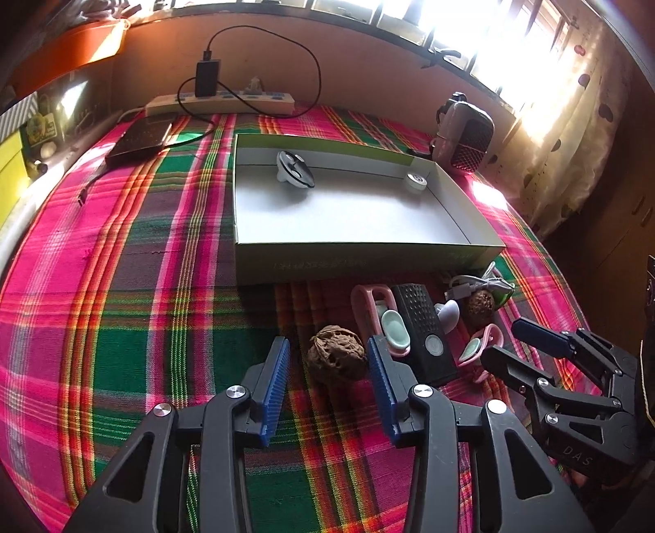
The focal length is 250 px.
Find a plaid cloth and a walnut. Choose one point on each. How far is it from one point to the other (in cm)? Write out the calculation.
Plaid cloth: at (123, 287), depth ≈ 12.1 cm
Walnut: at (336, 356), depth ≈ 11.1 cm
Gap across the image ≈ 13.6 cm
Depth gap = 12.1 - 11.1 = 1.0 cm
Total distance = sqrt(gap across the image^2 + depth gap^2) = sqrt(13.6^2 + 1.0^2) = 13.6 cm
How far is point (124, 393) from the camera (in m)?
0.088
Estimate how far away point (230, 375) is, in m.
0.114
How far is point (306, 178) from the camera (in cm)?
21.1
